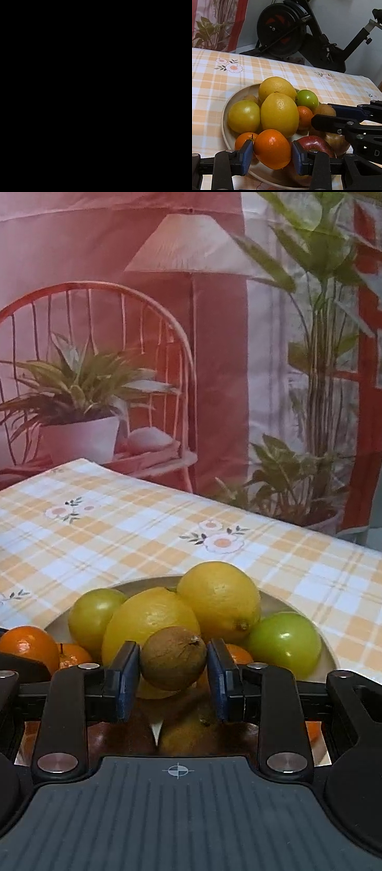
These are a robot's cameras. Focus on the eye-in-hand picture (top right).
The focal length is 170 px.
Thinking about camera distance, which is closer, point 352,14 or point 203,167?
point 203,167

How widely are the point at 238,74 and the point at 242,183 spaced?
0.23 meters

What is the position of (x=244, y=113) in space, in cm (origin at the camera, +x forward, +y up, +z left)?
(20.2, -2.3, 5.3)

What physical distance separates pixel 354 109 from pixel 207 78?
26.3 centimetres

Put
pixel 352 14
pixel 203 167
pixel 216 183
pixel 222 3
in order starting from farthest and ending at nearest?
pixel 352 14
pixel 222 3
pixel 203 167
pixel 216 183

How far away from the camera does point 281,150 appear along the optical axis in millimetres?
141

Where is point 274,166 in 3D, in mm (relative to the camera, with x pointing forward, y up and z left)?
(141, -64, 10)

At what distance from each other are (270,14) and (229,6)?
61.9 centimetres

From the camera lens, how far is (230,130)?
0.21 metres

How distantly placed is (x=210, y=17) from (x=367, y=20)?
117.7 centimetres

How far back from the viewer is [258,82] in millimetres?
343

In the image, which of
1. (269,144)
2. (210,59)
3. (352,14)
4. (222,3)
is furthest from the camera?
(352,14)

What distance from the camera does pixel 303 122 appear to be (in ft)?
0.81

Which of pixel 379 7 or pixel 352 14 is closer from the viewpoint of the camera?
pixel 379 7

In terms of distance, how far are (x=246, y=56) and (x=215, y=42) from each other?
19.19 inches

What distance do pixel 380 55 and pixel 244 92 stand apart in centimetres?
133.8

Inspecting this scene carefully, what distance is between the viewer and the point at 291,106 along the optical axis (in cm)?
22.2

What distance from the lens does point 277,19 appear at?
1278 mm

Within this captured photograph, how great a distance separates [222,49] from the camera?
882mm

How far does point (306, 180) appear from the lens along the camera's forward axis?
0.16 m

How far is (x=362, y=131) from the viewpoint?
0.14 meters

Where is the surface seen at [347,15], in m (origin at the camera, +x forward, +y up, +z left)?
(1.248, 0.683, -0.529)

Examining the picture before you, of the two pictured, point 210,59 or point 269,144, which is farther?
point 210,59
